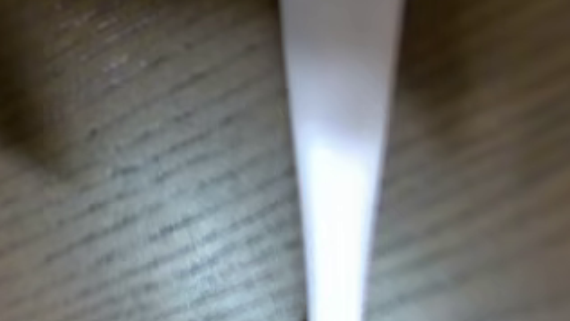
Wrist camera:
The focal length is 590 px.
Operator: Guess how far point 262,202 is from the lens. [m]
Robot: 0.127 meters
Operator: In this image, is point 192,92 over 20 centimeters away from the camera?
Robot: no
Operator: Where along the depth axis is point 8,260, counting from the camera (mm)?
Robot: 129 millimeters
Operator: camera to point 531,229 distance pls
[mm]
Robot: 133 millimeters
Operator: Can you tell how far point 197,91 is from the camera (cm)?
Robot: 11.7 centimeters
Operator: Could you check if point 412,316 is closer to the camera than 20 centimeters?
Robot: yes
